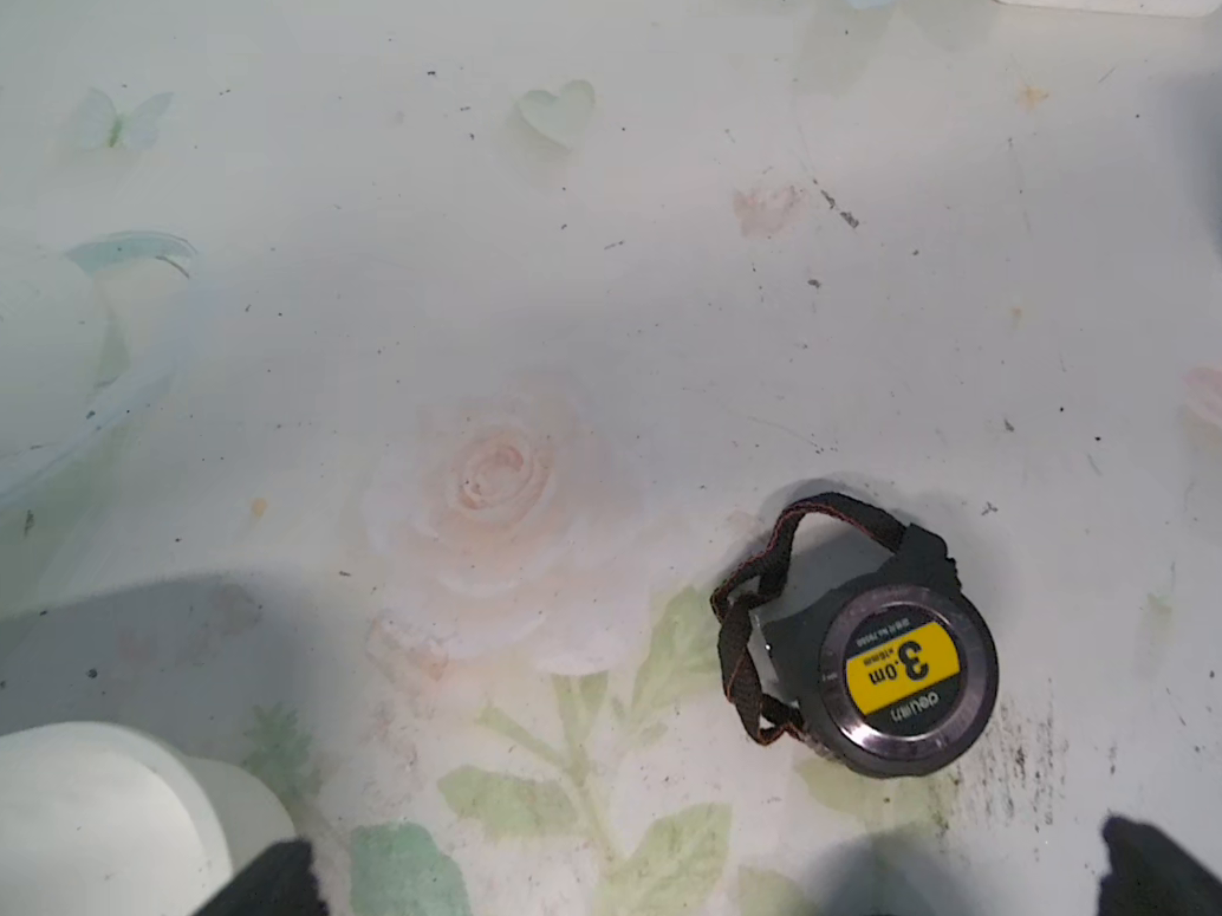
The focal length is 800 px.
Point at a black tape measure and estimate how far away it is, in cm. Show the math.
Position in the image: (881, 657)
Edge pixels: (824, 752), (891, 517)
Apparent size = sqrt((891 - 824)**2 + (752 - 517)**2) = 244 px
Physical size ~ 7.9 cm
Distance from the camera = focal length * physical size / apparent size = 800 * 7.9 / 244 = 25.9 cm
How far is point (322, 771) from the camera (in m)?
0.267
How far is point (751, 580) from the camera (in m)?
0.288
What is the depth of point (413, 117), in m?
0.358
